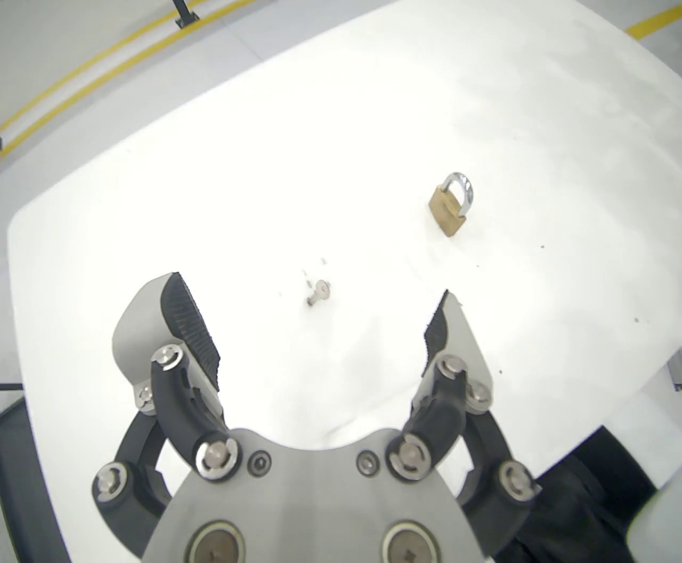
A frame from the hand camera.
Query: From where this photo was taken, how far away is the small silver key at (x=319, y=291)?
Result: 10.1 inches
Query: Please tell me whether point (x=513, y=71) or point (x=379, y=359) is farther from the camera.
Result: point (x=513, y=71)
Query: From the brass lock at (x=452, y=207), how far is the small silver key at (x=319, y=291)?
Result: 5.9 inches
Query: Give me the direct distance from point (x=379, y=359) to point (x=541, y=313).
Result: 6.4 inches
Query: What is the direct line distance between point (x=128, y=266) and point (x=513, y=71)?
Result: 21.9 inches
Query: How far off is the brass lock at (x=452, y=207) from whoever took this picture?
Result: 9.4 inches
